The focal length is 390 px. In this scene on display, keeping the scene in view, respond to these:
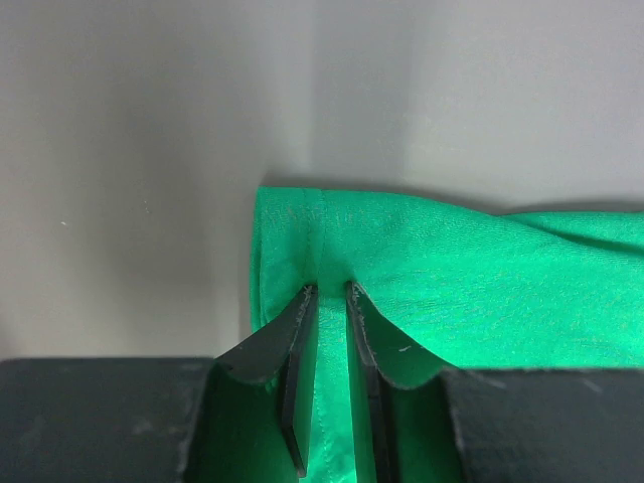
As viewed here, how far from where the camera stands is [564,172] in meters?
0.14

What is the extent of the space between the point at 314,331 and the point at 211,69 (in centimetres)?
8.3

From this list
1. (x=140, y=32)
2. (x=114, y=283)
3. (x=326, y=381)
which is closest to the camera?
(x=140, y=32)

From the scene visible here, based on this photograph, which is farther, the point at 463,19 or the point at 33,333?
the point at 33,333

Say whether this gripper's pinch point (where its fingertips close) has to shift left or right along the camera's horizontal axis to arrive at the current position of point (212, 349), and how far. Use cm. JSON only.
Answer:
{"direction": "left", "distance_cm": 4.8}

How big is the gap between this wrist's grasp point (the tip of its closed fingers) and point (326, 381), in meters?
0.04

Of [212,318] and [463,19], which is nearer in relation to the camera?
[463,19]

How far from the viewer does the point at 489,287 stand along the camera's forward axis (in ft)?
0.52

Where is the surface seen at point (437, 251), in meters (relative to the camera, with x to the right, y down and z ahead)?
(0.040, 0.003, 0.143)

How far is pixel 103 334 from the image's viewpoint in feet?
0.49

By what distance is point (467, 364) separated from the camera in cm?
17.8

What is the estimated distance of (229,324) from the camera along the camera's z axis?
155mm

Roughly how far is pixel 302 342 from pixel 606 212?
0.419 feet

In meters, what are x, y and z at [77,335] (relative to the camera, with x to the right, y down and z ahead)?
(-0.095, 0.036, 0.149)

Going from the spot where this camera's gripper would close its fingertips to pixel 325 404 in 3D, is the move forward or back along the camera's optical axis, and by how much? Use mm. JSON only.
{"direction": "forward", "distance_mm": 24}

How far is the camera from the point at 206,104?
113 millimetres

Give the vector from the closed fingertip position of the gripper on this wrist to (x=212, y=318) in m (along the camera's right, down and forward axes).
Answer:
(-0.045, 0.011, 0.003)

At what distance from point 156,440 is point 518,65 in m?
0.13

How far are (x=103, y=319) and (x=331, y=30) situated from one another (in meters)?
0.13

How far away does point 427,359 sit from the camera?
0.08m

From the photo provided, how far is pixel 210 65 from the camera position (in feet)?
0.35

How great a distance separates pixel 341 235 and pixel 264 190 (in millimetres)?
31

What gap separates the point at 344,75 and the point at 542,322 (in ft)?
0.45

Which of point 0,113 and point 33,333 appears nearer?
point 0,113

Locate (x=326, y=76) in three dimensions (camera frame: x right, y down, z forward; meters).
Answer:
(0.000, -0.048, 0.113)

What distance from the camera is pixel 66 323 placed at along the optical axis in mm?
146

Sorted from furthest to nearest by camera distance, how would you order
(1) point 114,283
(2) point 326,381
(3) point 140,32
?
(2) point 326,381
(1) point 114,283
(3) point 140,32
